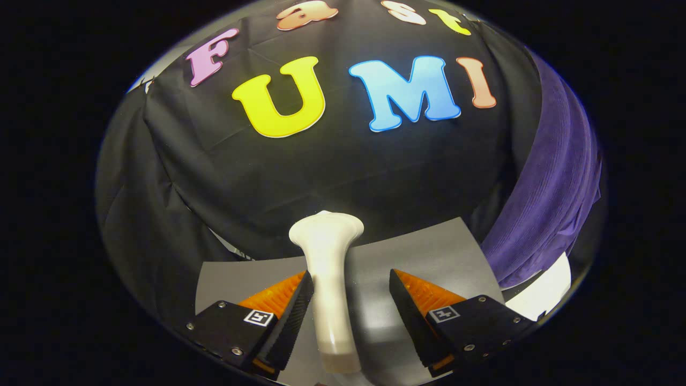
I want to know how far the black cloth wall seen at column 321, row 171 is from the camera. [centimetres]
About 61.6 centimetres
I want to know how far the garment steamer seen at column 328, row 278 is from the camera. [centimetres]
About 16.6 centimetres
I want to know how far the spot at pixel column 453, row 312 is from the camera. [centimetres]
About 6.0 centimetres
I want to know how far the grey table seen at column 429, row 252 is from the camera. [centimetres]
About 22.3 centimetres
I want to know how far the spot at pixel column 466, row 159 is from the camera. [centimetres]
About 61.1 centimetres
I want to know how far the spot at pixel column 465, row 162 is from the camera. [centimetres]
About 61.7 centimetres
